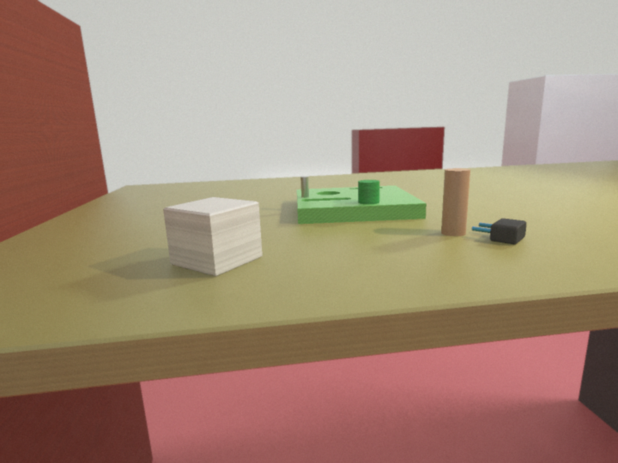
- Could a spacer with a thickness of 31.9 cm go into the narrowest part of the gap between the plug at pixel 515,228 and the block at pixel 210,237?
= No.
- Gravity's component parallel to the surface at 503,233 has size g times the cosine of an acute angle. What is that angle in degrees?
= 1
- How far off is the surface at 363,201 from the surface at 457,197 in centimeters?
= 11.4
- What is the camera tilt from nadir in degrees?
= 75
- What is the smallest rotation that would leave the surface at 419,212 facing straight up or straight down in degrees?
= 90
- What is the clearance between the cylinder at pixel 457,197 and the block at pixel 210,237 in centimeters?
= 18.3
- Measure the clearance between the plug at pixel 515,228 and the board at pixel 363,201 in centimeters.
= 7.4
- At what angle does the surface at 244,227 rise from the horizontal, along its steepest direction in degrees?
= 90
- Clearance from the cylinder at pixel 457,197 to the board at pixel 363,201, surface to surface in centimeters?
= 5.4
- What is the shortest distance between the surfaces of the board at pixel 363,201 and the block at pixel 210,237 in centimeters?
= 11.2
